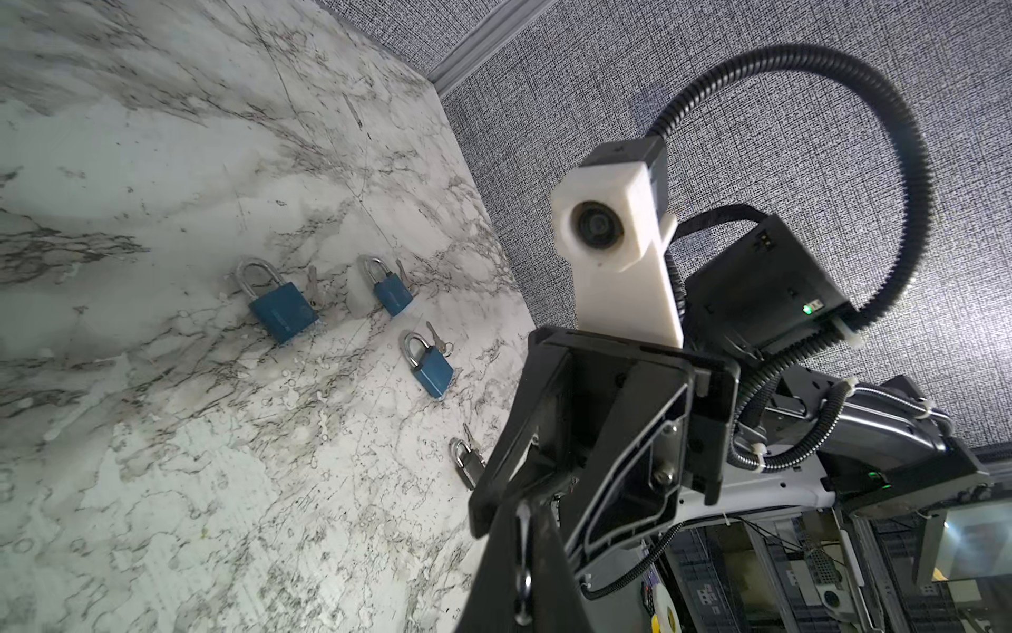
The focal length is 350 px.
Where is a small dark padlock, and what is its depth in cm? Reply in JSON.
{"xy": [469, 462], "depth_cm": 39.8}
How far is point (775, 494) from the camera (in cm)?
39.3
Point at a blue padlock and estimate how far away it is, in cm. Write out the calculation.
Location: (391, 291)
Opposite edges: (367, 258), (404, 308)
Size in the image = √((404 − 367)² + (308 − 258)²) = 62 px
True size ≈ 6.5 cm
Depth = focal length × true size ÷ size in the image = 350 × 6.5 ÷ 62 = 36.7 cm
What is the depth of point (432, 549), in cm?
32.8
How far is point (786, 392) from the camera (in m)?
0.27
